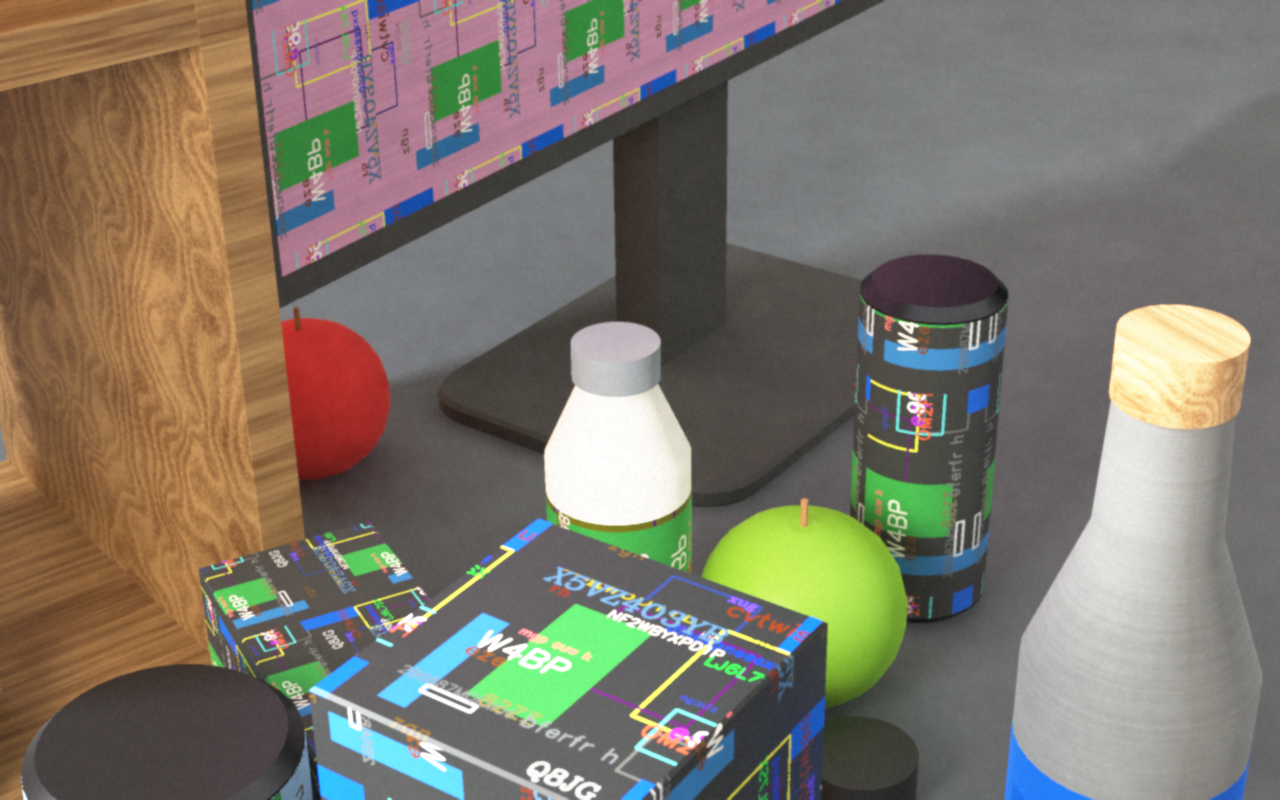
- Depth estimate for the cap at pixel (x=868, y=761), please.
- 0.658 meters
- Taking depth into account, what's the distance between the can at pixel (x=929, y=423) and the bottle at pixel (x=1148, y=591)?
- 0.242 meters
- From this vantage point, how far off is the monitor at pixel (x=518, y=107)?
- 0.764 meters
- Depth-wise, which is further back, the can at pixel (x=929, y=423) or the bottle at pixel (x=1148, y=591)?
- The can
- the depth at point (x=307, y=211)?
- 0.682 meters
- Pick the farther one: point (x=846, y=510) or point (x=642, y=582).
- Point (x=846, y=510)
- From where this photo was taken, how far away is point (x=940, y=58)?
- 1.331 meters
